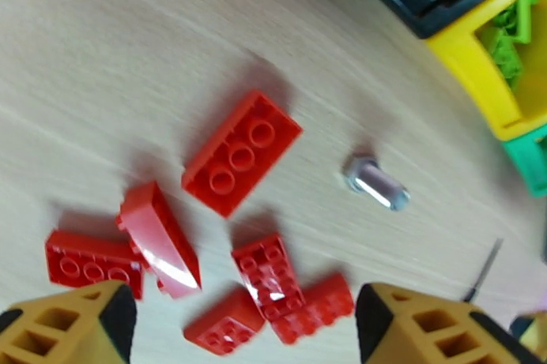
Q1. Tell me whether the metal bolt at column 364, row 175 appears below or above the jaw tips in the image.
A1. Above

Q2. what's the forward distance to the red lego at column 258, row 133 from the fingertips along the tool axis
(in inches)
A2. 3.8 in

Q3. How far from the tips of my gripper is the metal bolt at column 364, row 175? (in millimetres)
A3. 128 mm

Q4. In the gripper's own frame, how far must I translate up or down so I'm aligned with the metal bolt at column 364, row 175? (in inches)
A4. 1.0 in down

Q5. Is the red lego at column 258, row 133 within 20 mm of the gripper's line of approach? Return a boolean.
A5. True

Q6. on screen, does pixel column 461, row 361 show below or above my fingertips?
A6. Below

